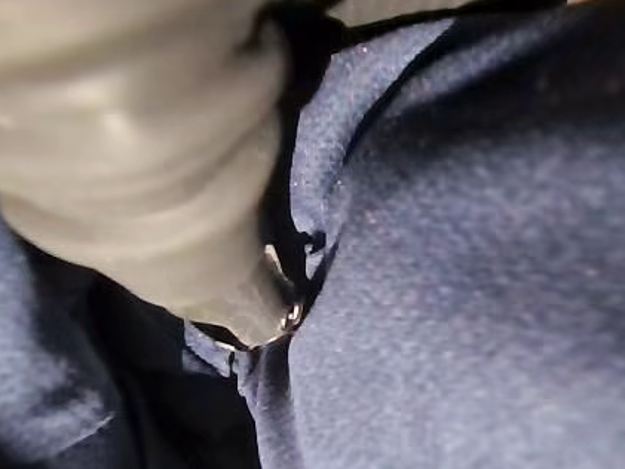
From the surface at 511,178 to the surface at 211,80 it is 0.039 metres.
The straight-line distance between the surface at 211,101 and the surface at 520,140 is 0.039 metres.
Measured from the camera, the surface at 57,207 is 0.064 metres away.
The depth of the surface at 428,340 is 0.064 metres.
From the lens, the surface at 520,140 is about 0.062 metres away.
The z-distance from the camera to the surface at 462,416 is 0.058 metres.
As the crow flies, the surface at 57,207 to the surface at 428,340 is 0.053 metres.
